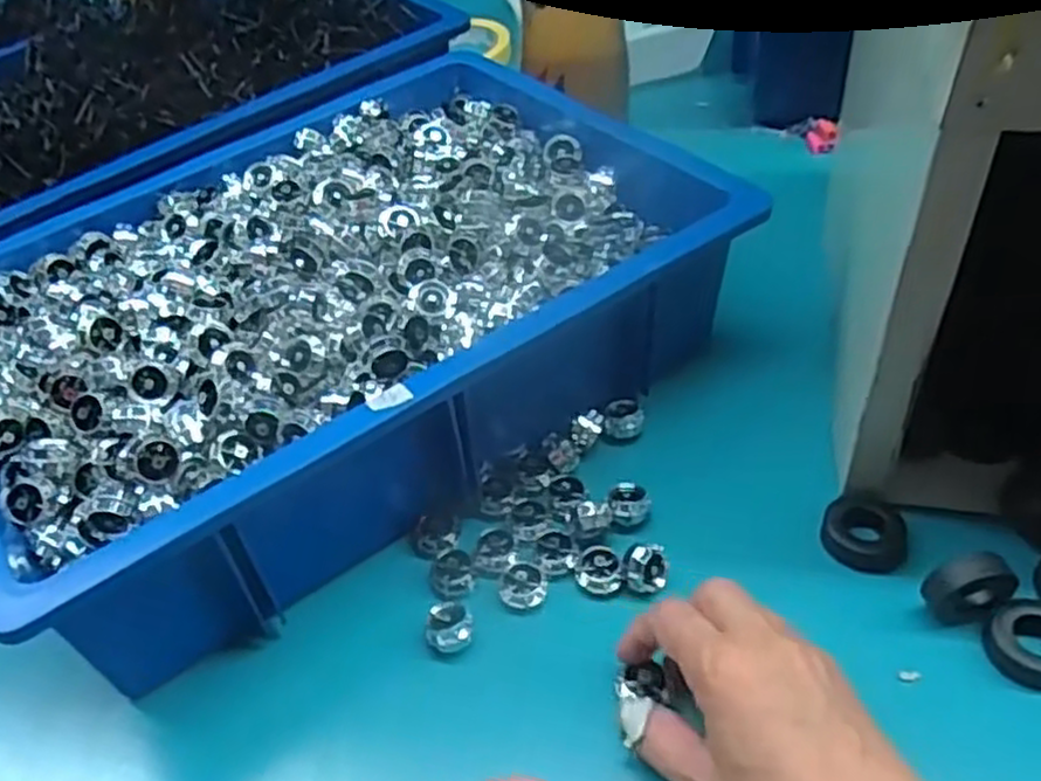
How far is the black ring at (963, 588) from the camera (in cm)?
39.5
